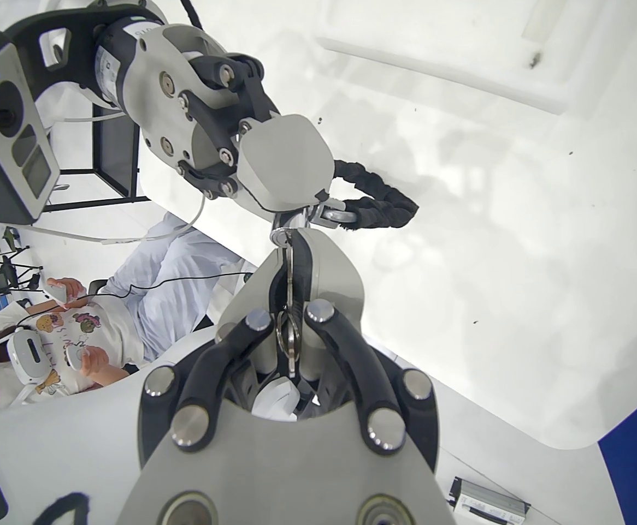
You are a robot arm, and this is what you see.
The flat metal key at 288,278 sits 11.3 cm from the camera.
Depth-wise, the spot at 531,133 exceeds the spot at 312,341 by 20.3 cm.
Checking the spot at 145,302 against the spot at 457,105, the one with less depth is the spot at 457,105.
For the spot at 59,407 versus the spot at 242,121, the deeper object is the spot at 59,407.
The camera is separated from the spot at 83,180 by 178.9 cm.
